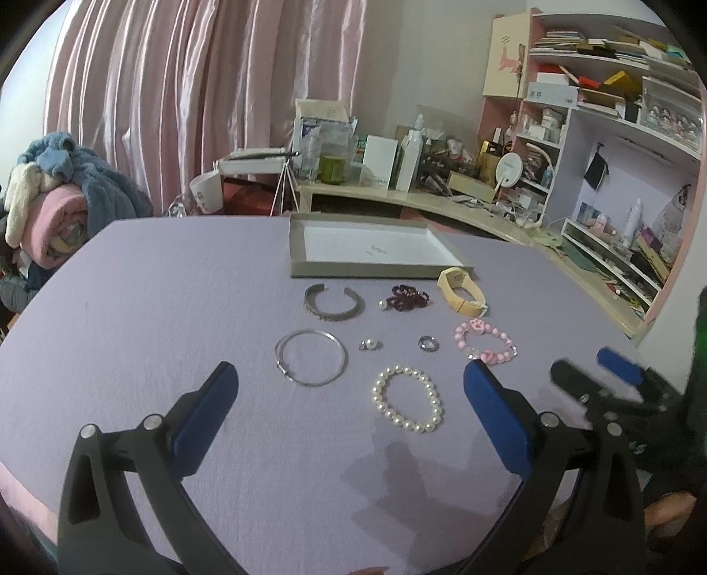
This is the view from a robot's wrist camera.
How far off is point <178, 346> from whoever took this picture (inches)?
About 9.3 in

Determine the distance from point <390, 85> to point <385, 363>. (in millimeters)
About 1244 mm

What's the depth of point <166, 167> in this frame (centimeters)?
About 88.4 cm

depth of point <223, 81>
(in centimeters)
About 78.5 cm

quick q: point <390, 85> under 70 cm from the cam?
No

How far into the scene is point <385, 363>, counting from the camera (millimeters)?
About 268 mm

